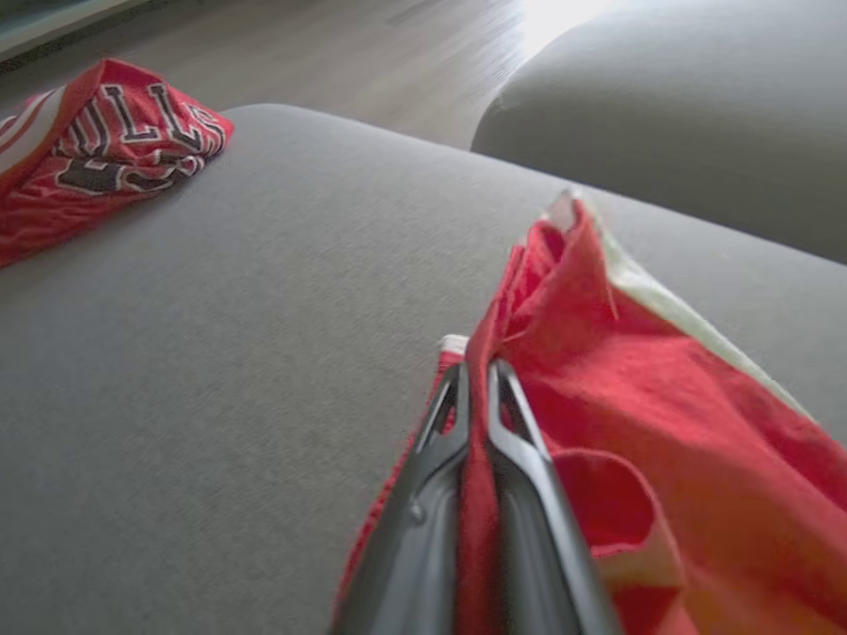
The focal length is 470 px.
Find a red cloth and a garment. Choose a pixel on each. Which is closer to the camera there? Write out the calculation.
Red cloth: at (736, 516), depth ≈ 13.1 cm
Garment: at (113, 135), depth ≈ 33.0 cm
Depths: 13.1 < 33.0
Answer: red cloth
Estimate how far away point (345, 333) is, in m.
0.243
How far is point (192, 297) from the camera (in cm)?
27.0
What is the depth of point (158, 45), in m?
1.659
